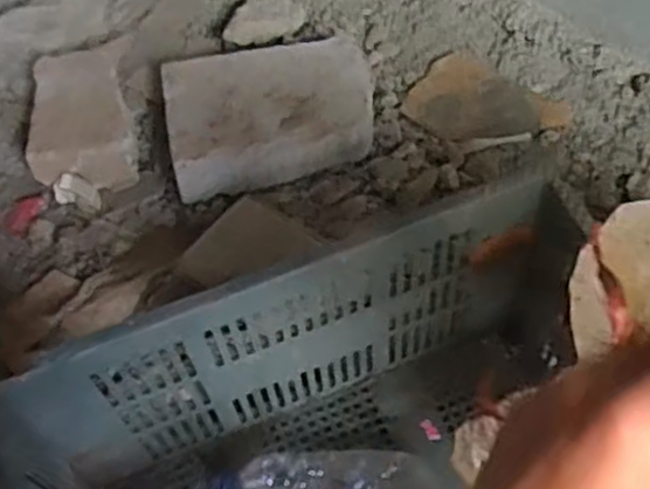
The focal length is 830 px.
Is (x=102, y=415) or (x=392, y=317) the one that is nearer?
(x=102, y=415)

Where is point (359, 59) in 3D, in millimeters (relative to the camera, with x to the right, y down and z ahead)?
(44, -238, 1064)

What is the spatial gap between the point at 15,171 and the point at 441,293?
1.996 feet

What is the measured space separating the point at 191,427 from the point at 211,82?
45.7cm

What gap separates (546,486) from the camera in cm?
28.9

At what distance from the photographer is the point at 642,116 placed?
41.34 inches

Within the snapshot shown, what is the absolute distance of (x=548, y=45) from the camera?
109.6cm

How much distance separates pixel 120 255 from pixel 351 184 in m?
0.298

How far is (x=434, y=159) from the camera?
106.7 cm

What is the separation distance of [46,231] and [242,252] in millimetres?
243

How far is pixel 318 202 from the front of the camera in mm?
1041

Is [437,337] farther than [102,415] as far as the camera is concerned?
Yes

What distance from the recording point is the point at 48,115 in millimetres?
994

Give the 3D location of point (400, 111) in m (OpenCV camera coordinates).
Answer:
(0.101, -0.178, 1.110)

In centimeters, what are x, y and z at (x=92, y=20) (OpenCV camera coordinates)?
(-33.5, -32.4, 119.3)

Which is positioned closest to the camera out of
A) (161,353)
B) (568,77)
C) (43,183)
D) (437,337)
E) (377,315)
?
(161,353)

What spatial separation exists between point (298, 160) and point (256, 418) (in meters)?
0.337

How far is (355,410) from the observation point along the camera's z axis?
855 mm

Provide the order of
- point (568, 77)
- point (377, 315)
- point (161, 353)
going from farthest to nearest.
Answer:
point (568, 77) > point (377, 315) > point (161, 353)

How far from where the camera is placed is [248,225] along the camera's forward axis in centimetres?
95.4

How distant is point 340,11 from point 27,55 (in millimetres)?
443

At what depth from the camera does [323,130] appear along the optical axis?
3.344 feet

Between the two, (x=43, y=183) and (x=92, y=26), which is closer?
(x=43, y=183)
